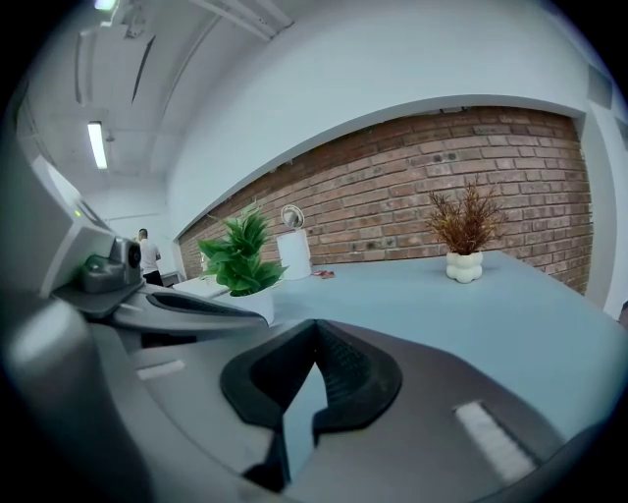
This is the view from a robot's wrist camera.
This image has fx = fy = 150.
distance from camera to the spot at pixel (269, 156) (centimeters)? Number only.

75.8

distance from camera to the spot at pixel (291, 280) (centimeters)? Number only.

67.0

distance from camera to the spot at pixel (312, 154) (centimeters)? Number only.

76.5

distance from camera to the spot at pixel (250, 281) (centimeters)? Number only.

29.7

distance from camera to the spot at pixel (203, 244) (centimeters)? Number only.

27.5

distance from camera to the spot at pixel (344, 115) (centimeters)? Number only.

51.5

